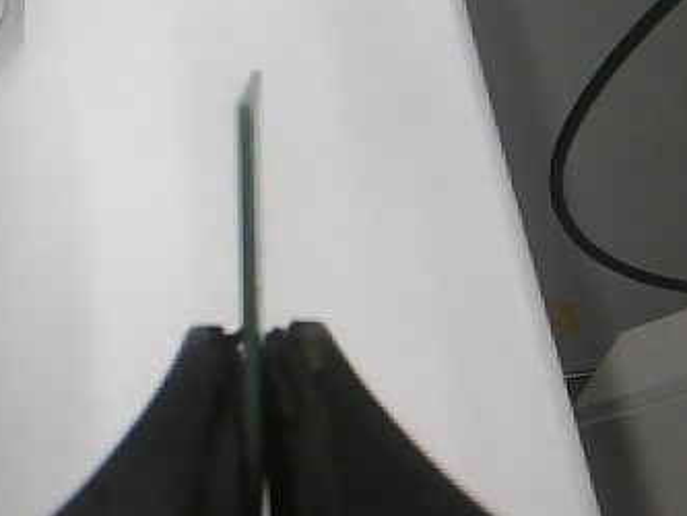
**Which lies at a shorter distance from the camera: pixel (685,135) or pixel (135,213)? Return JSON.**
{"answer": "pixel (135,213)"}

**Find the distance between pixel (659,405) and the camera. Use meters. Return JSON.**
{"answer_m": 0.79}

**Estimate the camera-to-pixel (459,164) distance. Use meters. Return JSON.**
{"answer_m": 0.38}

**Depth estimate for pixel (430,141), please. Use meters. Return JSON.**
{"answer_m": 0.38}

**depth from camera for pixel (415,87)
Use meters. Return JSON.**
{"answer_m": 0.39}

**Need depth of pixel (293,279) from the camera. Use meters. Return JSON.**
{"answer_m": 0.35}

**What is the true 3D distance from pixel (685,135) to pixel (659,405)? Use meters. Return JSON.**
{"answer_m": 0.65}

